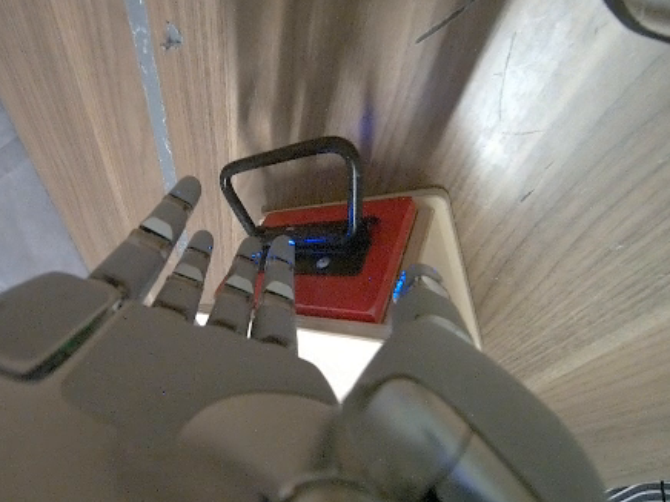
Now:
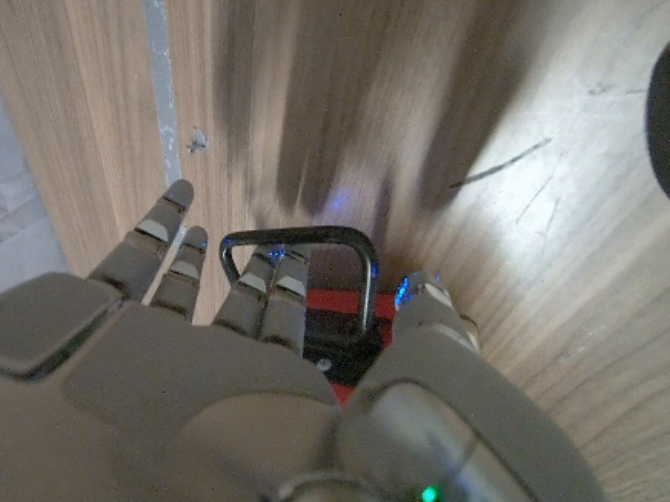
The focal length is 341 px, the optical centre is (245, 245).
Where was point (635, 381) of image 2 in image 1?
[581, 210]
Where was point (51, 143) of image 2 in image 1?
[22, 71]
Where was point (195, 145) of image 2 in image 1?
[170, 42]
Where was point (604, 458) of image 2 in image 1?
[556, 292]
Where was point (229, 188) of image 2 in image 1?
[208, 86]
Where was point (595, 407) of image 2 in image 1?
[548, 244]
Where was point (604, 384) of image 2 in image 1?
[555, 219]
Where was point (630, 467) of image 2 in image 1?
[577, 295]
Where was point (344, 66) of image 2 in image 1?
out of view
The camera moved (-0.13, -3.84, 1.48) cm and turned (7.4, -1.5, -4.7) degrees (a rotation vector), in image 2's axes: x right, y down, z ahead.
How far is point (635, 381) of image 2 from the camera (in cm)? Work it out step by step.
Match in image 1: (581, 210)
Lens distortion: small, but non-square pixels can throw off triangulation
Depth ≈ 16.0 cm
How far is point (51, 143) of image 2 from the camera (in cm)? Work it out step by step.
Match in image 1: (22, 71)
Lens distortion: small, but non-square pixels can throw off triangulation
Depth ≈ 37.5 cm
